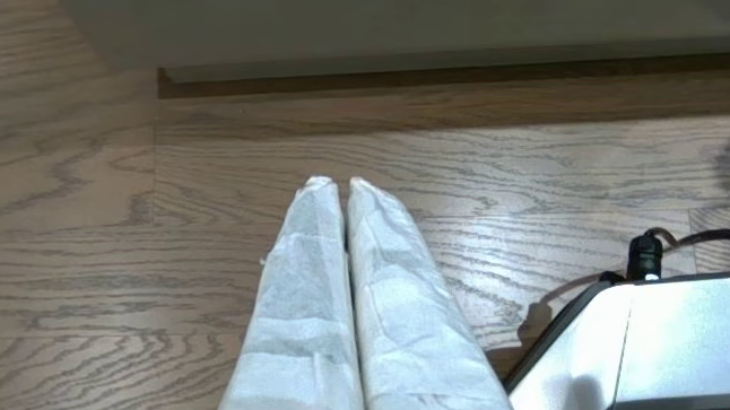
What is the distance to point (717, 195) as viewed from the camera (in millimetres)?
915

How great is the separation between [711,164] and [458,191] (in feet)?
0.974

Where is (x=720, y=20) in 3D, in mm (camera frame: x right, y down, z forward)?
(367, -191, 832)

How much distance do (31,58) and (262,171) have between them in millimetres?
346

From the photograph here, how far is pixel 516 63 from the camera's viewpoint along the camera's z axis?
36.02 inches

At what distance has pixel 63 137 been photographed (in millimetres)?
904

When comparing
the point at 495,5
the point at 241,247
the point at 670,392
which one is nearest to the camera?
the point at 670,392

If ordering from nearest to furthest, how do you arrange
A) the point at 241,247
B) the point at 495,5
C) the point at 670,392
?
1. the point at 670,392
2. the point at 495,5
3. the point at 241,247

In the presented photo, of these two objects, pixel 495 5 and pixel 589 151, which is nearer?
pixel 495 5

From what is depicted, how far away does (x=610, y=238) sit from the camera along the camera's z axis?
0.895 m

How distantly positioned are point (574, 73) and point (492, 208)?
0.655ft

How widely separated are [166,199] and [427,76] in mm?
355

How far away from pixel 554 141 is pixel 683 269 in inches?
8.10

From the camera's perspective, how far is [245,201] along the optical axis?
2.920ft

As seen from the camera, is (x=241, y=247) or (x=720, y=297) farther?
(x=241, y=247)

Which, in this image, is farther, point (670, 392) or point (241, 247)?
point (241, 247)

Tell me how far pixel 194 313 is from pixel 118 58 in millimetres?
302

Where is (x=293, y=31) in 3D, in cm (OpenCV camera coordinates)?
(-7.7, -18.0, 78.0)

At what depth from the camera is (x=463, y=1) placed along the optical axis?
0.747 metres

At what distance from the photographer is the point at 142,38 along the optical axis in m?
0.768

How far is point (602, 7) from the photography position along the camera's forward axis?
78.1cm

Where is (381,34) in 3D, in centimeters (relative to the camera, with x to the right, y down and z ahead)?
(1.5, -18.0, 80.5)

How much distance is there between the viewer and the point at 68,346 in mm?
832
